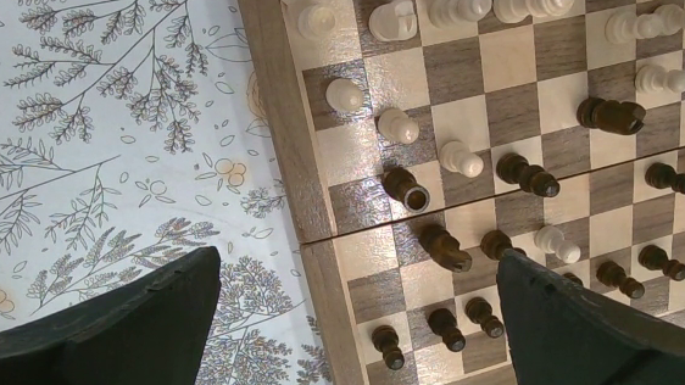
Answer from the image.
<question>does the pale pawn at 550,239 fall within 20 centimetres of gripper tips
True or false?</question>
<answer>true</answer>
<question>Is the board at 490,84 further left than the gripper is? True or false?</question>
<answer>false</answer>
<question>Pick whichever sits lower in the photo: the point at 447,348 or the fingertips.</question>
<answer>the point at 447,348</answer>
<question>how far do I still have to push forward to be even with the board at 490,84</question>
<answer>about 13 centimetres</answer>
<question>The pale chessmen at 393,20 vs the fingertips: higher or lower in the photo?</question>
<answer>higher</answer>
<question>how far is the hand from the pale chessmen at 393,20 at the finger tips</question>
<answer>about 11 centimetres</answer>
